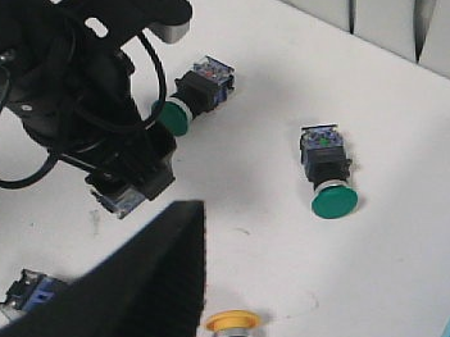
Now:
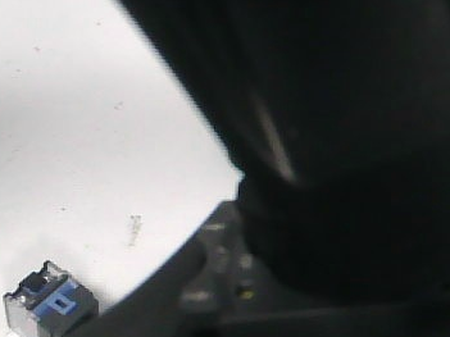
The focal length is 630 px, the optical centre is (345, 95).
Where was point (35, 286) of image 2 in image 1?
[19, 291]
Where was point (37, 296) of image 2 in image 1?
[23, 297]
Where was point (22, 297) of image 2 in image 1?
[12, 302]
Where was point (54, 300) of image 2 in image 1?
[36, 296]
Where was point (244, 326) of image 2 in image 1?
moved
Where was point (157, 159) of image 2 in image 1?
hidden
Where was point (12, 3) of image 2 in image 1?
out of view
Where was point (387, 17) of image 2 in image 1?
out of view
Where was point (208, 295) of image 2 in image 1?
on the gripper
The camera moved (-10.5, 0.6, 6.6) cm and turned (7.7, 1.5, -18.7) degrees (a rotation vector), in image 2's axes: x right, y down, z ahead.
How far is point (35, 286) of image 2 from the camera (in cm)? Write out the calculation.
Match in image 1: (19, 291)
Lens distortion: small
Corrected for the turn = (19, 291) rotated by (-7.7, -1.5, 18.7) degrees = (-79, 263)
Parallax in x = -79 - 35 = -114 px
Pixels from centre = -79 - 345 = -424 px
Depth = (focal length * move right - pixels from centre * move ahead) / parallax = (630 * (-10.5) - (-424) * 6.6) / (-114) = (-6615 - (-2798.4)) / (-114) = -3816.6 / (-114) = 33.5 cm
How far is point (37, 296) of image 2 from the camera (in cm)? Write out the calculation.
Match in image 1: (23, 297)
Lens distortion: small
Corrected for the turn = (23, 297) rotated by (-7.7, -1.5, 18.7) degrees = (-77, 271)
Parallax in x = -77 - 37 = -114 px
Pixels from centre = -77 - 345 = -422 px
Depth = (focal length * move right - pixels from centre * move ahead) / parallax = (630 * (-10.5) - (-422) * 6.6) / (-114) = (-6615 - (-2785.2)) / (-114) = -3829.8 / (-114) = 33.6 cm
